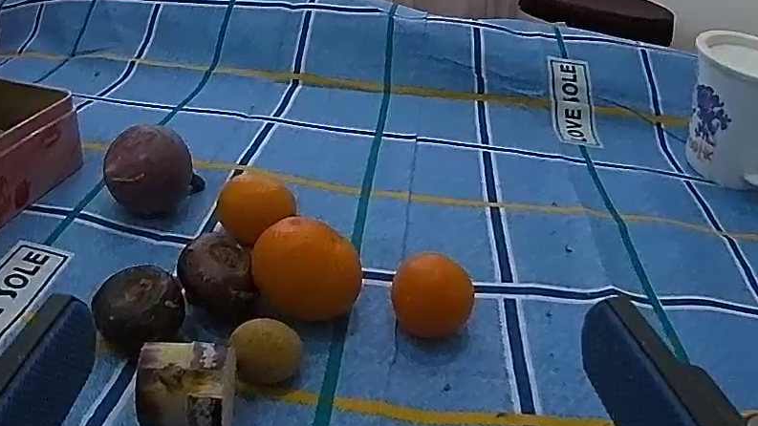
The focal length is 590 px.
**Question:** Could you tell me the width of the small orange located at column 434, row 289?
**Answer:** Roughly 1.3 in.

